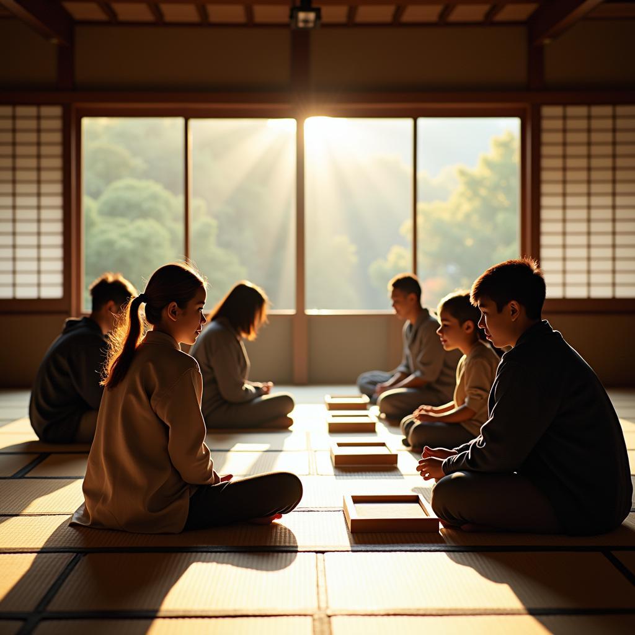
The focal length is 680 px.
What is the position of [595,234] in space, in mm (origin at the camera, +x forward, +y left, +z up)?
(5965, -2430, 730)

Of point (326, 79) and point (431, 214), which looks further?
point (431, 214)

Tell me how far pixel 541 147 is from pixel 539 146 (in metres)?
0.05

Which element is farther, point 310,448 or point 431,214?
point 431,214

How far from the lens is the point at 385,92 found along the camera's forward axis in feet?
18.9

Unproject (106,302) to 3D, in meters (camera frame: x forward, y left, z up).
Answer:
(3.26, 1.01, 0.07)

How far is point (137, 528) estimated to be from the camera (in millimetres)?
2021

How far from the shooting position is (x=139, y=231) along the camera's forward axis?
48.9ft

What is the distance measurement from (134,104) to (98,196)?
992 centimetres

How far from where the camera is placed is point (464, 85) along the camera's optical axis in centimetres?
578

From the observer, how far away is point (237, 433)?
146 inches

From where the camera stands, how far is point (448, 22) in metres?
5.69

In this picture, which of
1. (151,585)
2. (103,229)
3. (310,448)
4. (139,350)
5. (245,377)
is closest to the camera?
(151,585)

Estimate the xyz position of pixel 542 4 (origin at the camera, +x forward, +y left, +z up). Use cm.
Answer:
(537, -178, 247)

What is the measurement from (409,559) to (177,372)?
84 cm

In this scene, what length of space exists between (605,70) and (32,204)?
16.5 feet

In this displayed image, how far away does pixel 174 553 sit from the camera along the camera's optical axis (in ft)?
6.24

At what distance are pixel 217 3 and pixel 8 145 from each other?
7.21 ft

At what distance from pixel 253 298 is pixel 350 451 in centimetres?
116

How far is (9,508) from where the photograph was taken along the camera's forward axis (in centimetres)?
233

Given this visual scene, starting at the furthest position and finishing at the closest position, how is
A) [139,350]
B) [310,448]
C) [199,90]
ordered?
1. [199,90]
2. [310,448]
3. [139,350]

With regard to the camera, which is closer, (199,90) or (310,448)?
(310,448)

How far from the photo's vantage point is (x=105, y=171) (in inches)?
601
